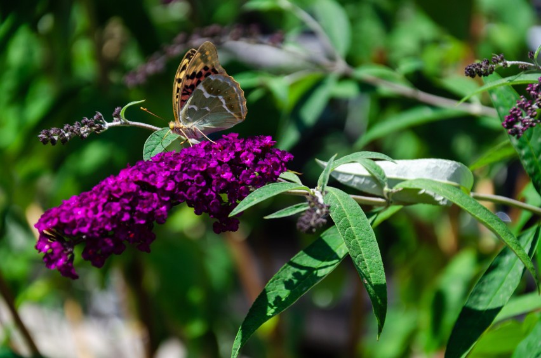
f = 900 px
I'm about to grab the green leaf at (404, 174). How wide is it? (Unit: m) 0.018
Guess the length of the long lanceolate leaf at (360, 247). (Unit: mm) 59
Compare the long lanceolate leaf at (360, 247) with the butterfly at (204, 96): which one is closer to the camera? long lanceolate leaf
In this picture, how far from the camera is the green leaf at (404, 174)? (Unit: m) 0.396
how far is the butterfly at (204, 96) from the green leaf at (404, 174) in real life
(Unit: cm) 10.4
